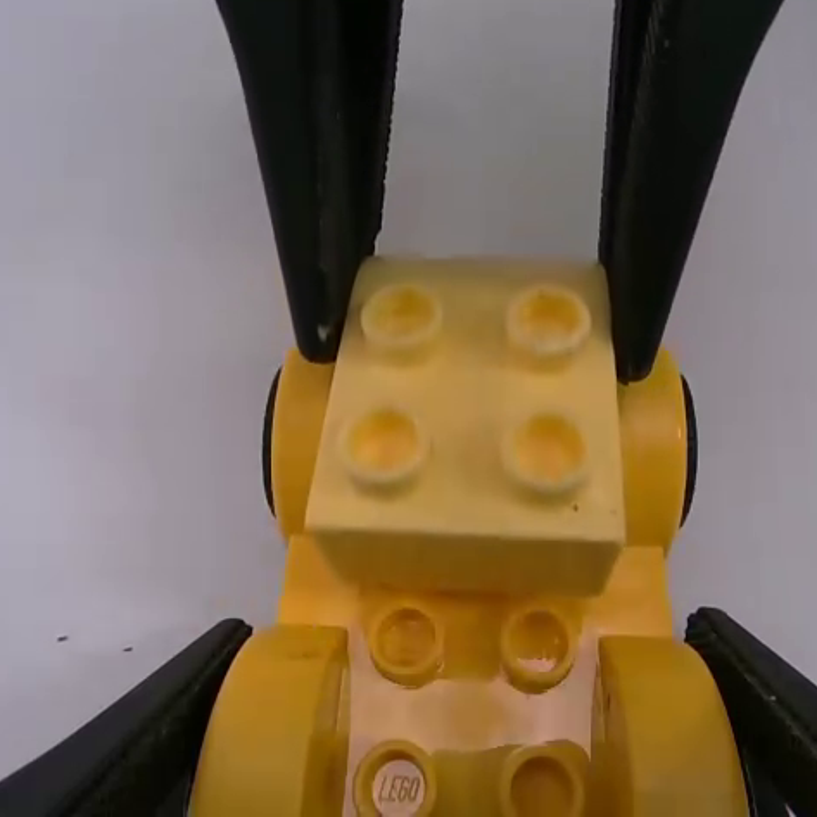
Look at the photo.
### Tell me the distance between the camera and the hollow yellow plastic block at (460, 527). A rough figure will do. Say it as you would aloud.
three inches

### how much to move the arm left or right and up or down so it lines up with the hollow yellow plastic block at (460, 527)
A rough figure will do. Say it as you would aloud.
left: zero inches, then up: one inch

